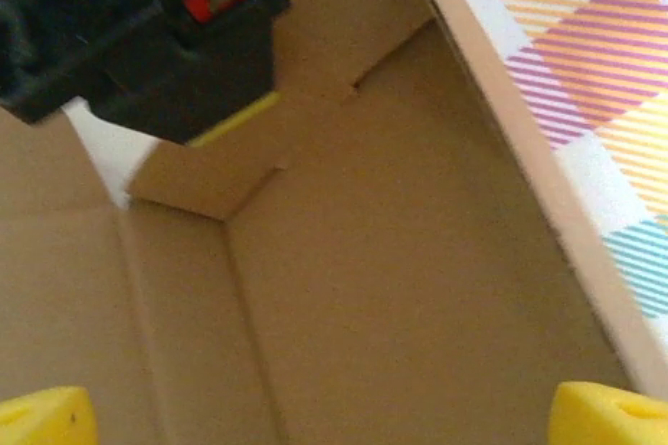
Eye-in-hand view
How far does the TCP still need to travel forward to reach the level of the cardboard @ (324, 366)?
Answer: 4.8 in.
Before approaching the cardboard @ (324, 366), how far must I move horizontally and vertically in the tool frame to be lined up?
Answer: Right by 0.1 in / down by 3.9 in.
